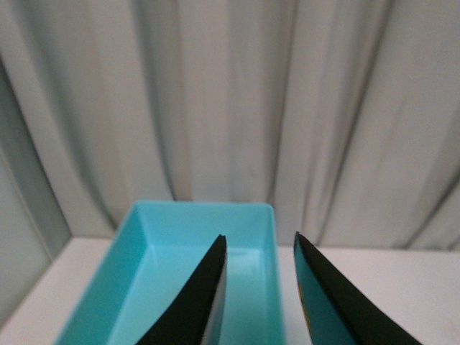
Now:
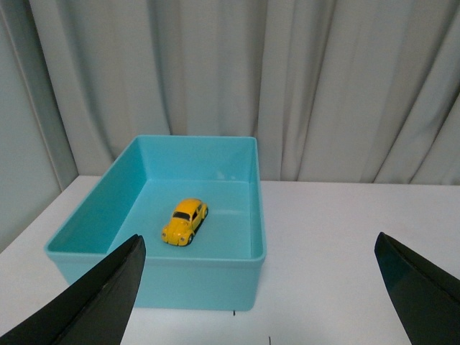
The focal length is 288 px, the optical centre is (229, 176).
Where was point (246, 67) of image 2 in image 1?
[260, 132]
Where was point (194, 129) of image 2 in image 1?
[200, 195]
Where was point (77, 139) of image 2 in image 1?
[70, 205]
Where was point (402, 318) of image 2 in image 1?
on the gripper
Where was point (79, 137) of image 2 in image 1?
[71, 203]
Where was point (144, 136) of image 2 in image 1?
[144, 203]
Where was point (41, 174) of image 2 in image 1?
[28, 249]
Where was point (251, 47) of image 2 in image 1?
[267, 109]
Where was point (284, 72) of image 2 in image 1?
[307, 141]
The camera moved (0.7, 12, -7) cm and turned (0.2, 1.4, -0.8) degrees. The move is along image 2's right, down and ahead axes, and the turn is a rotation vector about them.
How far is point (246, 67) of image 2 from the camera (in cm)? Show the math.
Match in image 1: (260, 132)
Lens distortion: small
Corrected for the turn = (260, 132) rotated by (-0.2, -1.4, 0.8) degrees = (253, 134)
Parallax in y = 134 - 67 = 67 px
Pixels from centre = 134 - 176 = -42 px
Depth = (focal length * move down - pixels from centre * move ahead) / parallax = (288 * 12 - (-42) * (-7)) / 67 = (3456 - 294) / 67 = 3162 / 67 = 47.2 cm
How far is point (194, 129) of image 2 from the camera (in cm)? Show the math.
Match in image 1: (200, 195)
Lens distortion: small
Corrected for the turn = (200, 195) rotated by (-0.2, -1.4, 0.8) degrees = (193, 196)
Parallax in y = 196 - 129 = 67 px
Pixels from centre = 196 - 176 = 20 px
Depth = (focal length * move down - pixels from centre * move ahead) / parallax = (288 * 12 - 20 * (-7)) / 67 = (3456 - (-140)) / 67 = 3596 / 67 = 53.7 cm
